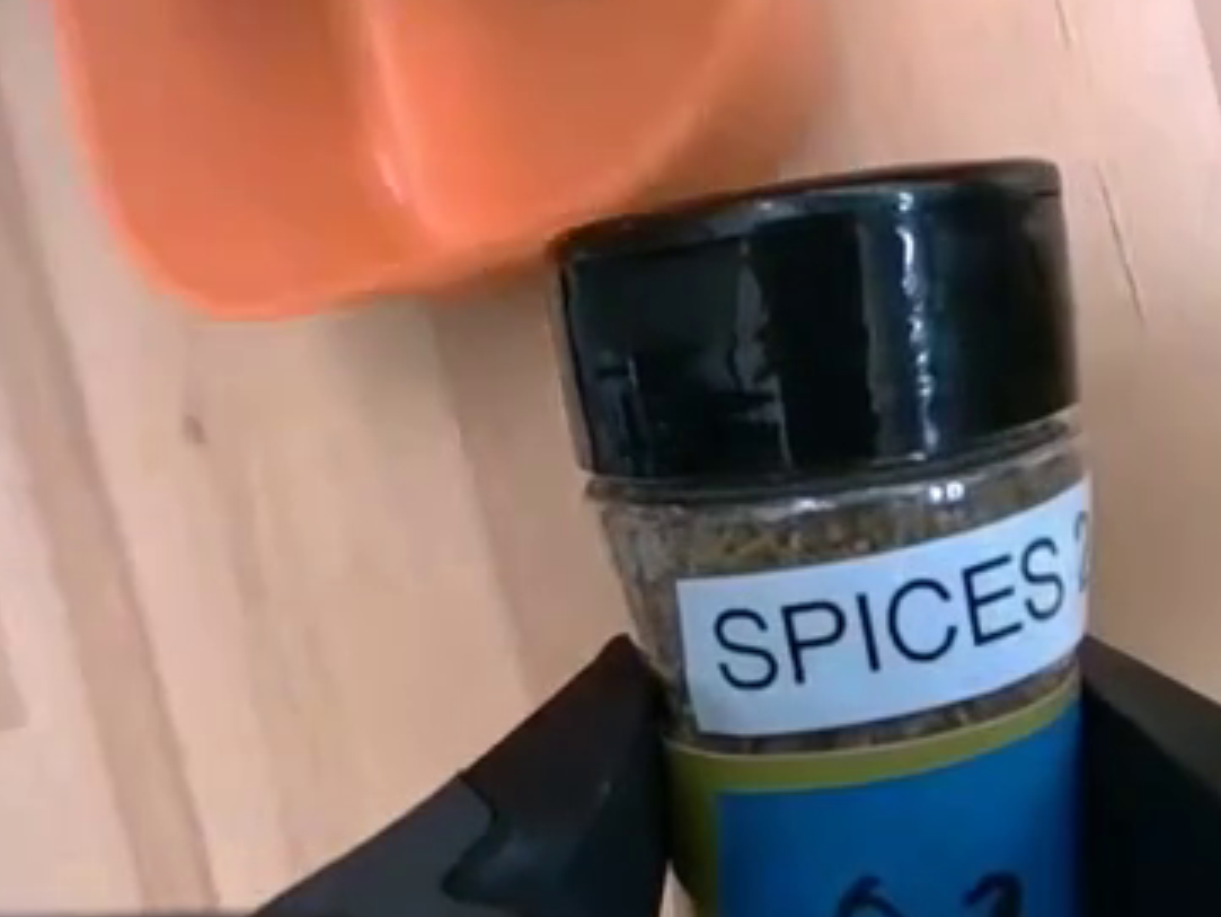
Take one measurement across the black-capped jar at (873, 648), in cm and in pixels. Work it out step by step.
Real span ~ 3.4 cm
Opposite edges: (655, 668), (1079, 631)
Span in pixels = sqrt((1079 - 655)**2 + (668 - 631)**2) = 426 px
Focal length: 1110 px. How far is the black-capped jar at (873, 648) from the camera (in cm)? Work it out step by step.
Distance = focal length * real span / span in pixels = 1110 * 3.4 / 426 = 8.9 cm
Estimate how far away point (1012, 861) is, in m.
0.085
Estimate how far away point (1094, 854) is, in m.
0.095
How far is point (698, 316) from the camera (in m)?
0.080
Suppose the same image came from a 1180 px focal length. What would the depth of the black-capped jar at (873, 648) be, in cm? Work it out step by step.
Distance = focal length * real span / span in pixels = 1180 * 3.4 / 426 = 9.4 cm
